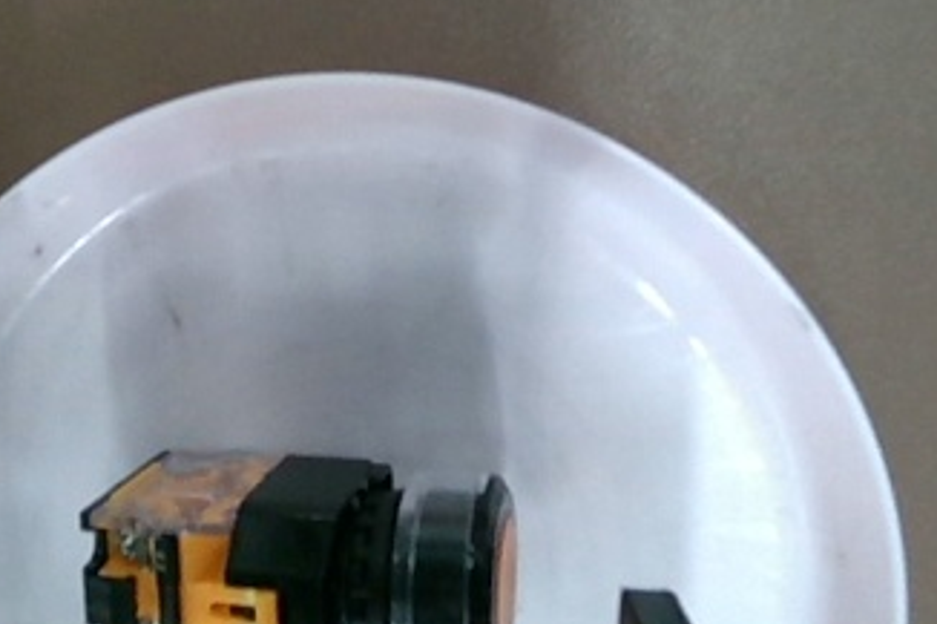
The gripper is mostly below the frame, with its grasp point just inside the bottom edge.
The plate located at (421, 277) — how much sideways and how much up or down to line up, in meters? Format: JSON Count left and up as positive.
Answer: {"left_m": -0.019, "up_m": 0.044}
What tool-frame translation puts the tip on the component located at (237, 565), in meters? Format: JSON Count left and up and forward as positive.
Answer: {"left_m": 0.011, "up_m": 0.004, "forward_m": 0.009}
